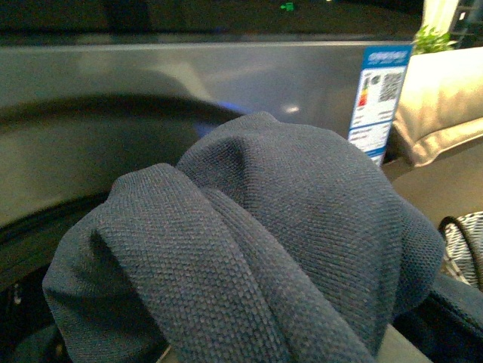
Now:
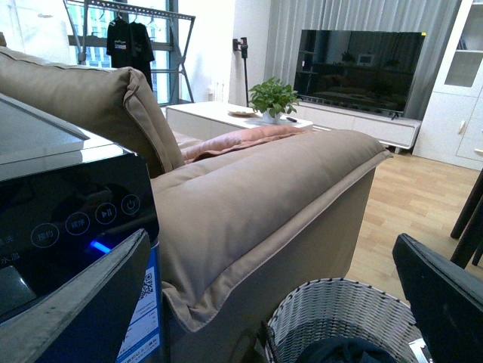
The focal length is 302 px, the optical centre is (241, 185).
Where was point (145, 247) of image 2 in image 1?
on the gripper
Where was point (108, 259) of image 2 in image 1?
on the gripper
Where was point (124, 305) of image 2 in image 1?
on the gripper
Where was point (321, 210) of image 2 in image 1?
out of view
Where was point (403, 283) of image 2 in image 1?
on the gripper
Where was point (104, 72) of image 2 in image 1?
out of view
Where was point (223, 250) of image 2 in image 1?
[435, 112]
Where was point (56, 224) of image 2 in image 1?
out of view
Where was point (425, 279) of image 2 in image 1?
on the gripper
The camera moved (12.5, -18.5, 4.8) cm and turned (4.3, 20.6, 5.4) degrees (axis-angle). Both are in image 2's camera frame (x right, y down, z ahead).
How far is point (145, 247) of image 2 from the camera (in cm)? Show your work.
In image 1: it moves with the camera, so can't triangulate
Depth ≈ 9.8 cm
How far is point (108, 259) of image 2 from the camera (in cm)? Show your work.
In image 1: it moves with the camera, so can't triangulate
Depth ≈ 8.1 cm
